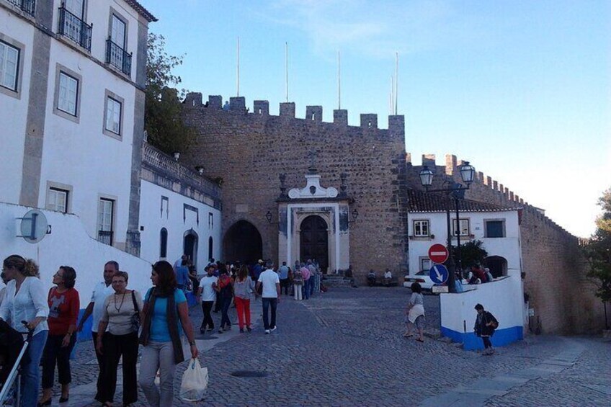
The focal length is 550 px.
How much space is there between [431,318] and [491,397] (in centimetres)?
890

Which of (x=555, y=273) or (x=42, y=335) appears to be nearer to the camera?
(x=42, y=335)

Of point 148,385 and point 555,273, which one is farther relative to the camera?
point 555,273

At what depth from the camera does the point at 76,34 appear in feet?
47.6

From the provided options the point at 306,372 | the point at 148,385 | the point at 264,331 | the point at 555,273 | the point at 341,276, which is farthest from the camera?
the point at 555,273

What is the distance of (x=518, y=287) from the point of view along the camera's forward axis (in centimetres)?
2064

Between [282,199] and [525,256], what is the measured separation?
13.7 metres

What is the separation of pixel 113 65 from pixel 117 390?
11.6 meters

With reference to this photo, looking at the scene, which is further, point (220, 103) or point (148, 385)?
point (220, 103)

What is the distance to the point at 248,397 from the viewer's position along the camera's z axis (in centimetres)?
662

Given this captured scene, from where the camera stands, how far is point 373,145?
29.9 metres

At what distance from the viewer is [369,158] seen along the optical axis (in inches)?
1176

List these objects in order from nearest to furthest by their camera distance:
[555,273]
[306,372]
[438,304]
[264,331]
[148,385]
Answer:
[148,385]
[306,372]
[264,331]
[438,304]
[555,273]

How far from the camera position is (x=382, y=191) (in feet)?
96.8

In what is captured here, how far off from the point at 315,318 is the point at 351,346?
12.8 ft

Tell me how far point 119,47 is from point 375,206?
16.7 meters

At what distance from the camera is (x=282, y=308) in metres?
16.8

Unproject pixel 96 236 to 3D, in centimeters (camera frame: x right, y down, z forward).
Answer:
(-579, 92, 1520)

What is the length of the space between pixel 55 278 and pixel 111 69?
11.0m

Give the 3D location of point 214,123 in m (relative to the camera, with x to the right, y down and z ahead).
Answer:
(-5.14, -4.51, 30.89)

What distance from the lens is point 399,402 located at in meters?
6.74

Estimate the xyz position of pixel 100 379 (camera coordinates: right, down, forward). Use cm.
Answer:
(-218, 187, 581)

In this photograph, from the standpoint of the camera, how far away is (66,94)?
1416cm
